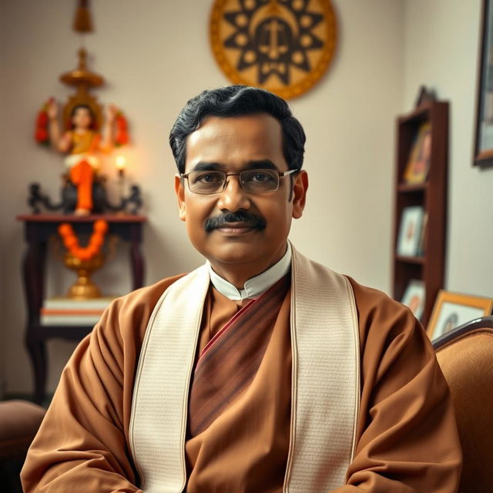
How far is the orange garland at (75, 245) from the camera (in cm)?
393.9
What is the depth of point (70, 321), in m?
3.889
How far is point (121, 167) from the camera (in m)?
4.094
